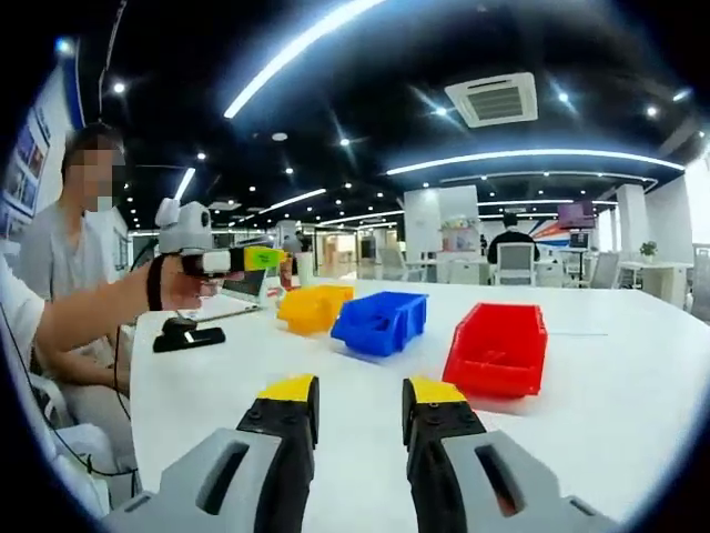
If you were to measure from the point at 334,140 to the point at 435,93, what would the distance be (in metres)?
1.723

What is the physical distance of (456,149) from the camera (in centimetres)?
333.6

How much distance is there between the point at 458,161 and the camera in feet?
12.536

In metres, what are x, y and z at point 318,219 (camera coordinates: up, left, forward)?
(1.113, 0.934, 5.158)

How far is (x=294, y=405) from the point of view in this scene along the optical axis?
75mm

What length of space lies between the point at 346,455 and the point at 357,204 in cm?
518.7

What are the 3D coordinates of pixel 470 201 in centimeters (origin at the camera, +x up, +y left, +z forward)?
(119.6, -197.5, 372.8)

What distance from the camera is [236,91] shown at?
176.6 centimetres

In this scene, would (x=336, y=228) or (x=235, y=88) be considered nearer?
(x=235, y=88)

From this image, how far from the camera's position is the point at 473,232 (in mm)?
3660

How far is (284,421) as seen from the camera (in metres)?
0.063

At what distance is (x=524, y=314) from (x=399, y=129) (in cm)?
335.3

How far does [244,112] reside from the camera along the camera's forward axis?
2.213m

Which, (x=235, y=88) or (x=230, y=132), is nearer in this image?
(x=235, y=88)

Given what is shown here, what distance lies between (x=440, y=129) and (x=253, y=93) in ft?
8.240

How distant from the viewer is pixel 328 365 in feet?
1.097
